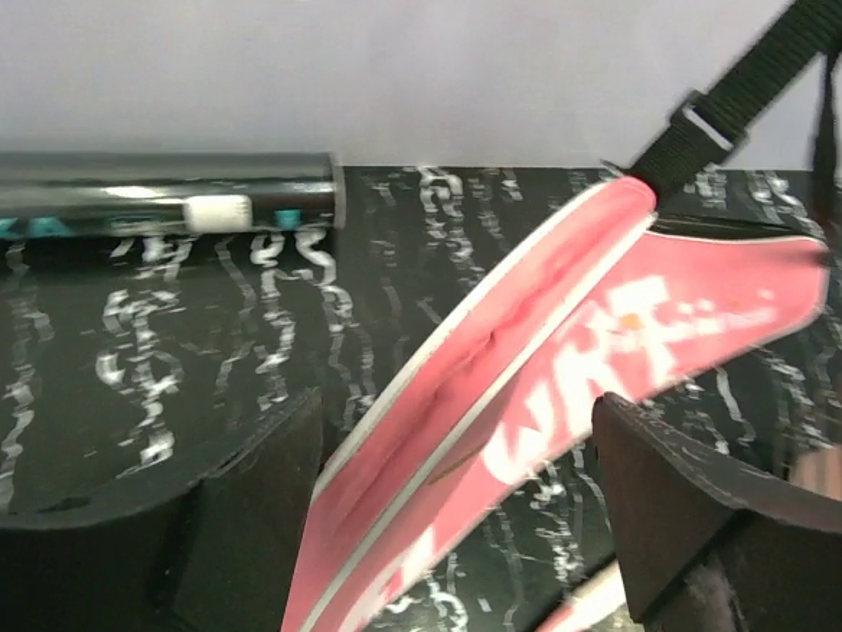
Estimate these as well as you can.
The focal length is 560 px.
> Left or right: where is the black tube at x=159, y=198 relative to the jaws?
left
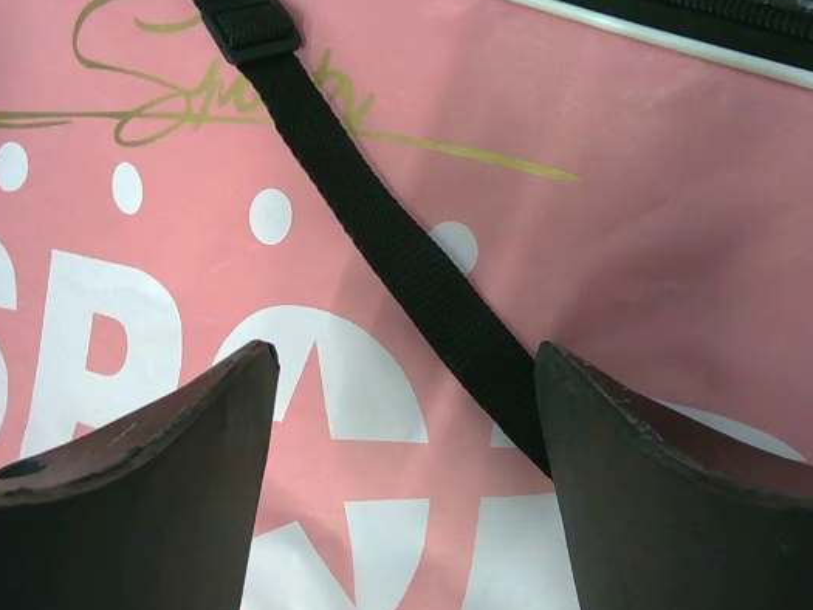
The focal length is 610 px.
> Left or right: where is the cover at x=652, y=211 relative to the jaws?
right
